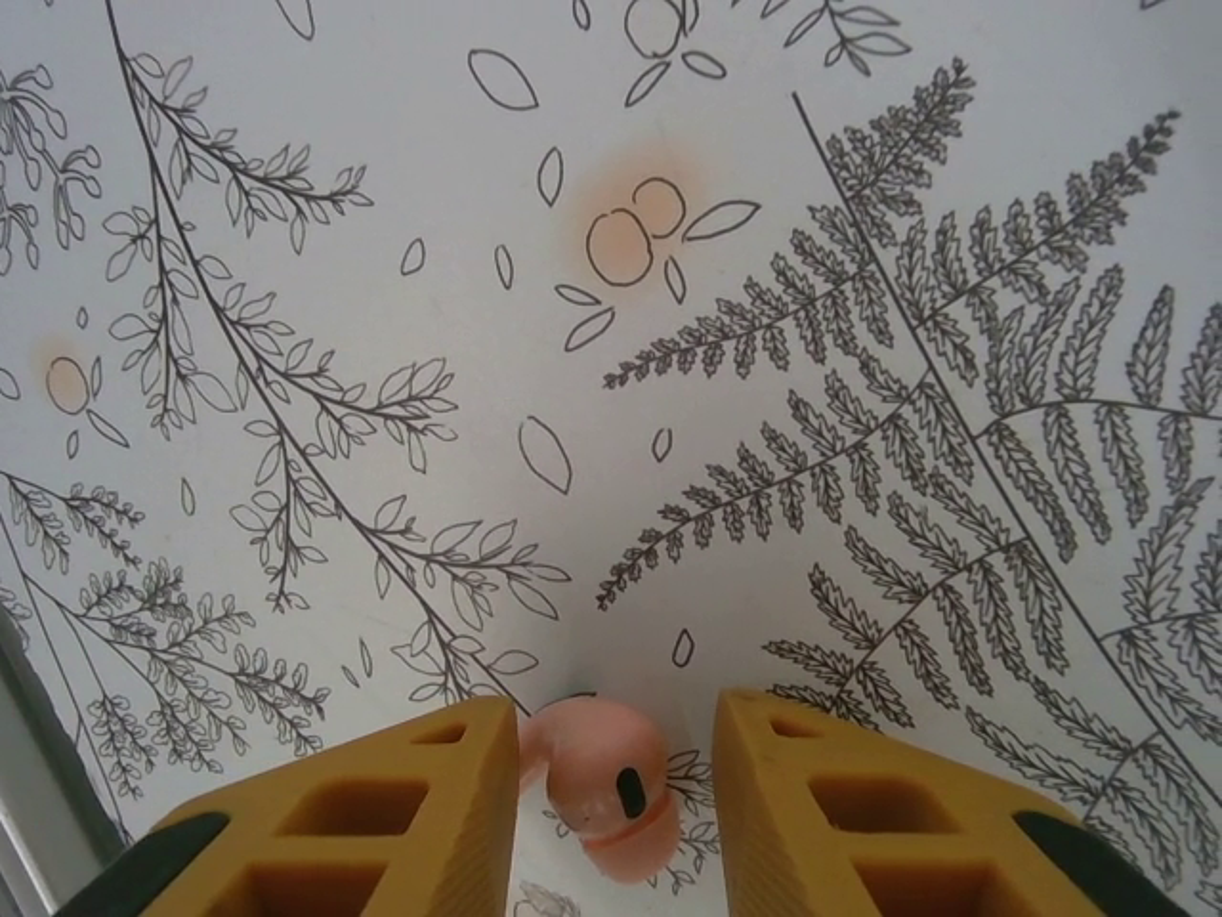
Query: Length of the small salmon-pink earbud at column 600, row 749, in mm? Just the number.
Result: 23
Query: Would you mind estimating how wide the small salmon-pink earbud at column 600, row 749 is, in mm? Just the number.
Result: 15
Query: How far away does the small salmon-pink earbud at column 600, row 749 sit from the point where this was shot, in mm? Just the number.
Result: 86
